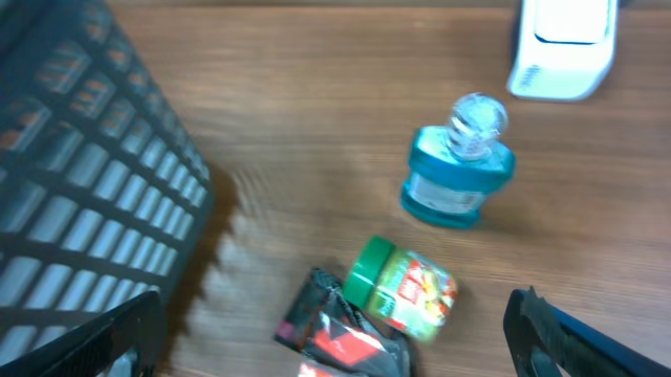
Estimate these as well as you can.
Prompt: In a depth image where larger numbers mean farther from the camera, which would have the smaller value, the white barcode scanner or the mouthwash bottle @ (462, 163)?
(A) the mouthwash bottle
(B) the white barcode scanner
Response: A

Prompt: If the photo were a map with north at the top, would the mouthwash bottle @ (462, 163) be north of the white barcode scanner?
(A) yes
(B) no
Response: B

Prompt: Which would a lidar pulse from the camera bounce back from later: the mouthwash bottle @ (462, 163) or the white barcode scanner?
(A) the mouthwash bottle
(B) the white barcode scanner
Response: B

Prompt: If sunlight bounced off a mirror at the white barcode scanner and landed on the mouthwash bottle @ (462, 163), which way in the frame would the reflected light travel, left or right?
(A) left
(B) right
Response: A

Prompt: After mirroring the image top-to-bottom, on which side of the gripper, left or right, would the white barcode scanner sit?
(A) left
(B) right
Response: B

Prompt: Is the gripper's right side, from the camera's view, the side facing the mouthwash bottle @ (462, 163)?
(A) no
(B) yes
Response: B

